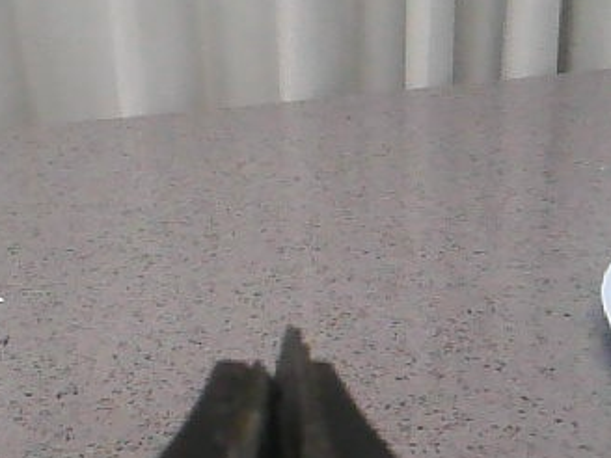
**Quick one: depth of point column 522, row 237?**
Approximately 52.0 cm.

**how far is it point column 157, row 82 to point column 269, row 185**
Close to 18.6 cm.

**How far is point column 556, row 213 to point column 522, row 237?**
Around 3.9 cm.

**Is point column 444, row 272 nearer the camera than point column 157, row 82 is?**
Yes.

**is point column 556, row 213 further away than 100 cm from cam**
No.

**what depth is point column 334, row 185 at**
Depth: 59.9 cm.

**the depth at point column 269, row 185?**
Close to 60.4 cm.

